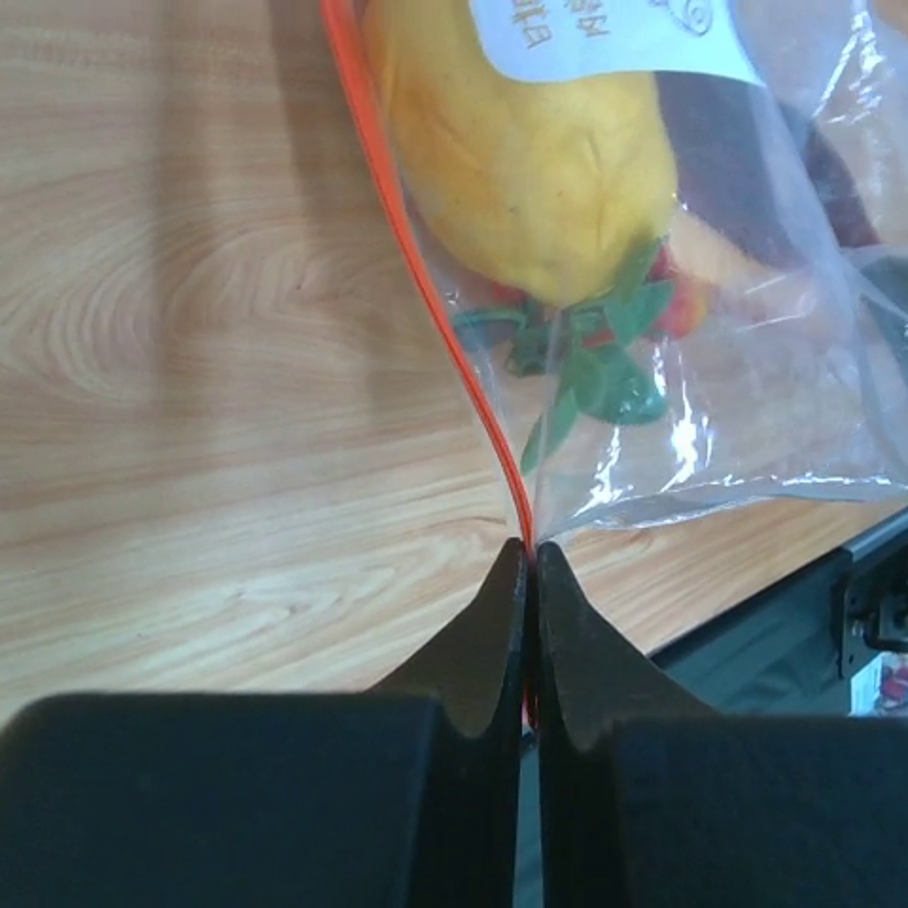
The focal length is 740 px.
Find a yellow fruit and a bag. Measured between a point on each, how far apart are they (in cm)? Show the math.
Yellow fruit: pixel (538, 184), depth ≈ 17.2 cm
Bag: pixel (661, 203), depth ≈ 18.6 cm
Offset in the image plane ≈ 3.1 cm
Depth offset = 18.6 - 17.2 = 1.4 cm
Distance = √(offset in the image plane² + depth offset²) = √(3.1² + 1.4²) = 3.4 cm
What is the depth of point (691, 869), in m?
0.029
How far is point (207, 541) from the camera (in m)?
0.202
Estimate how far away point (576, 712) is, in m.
0.071
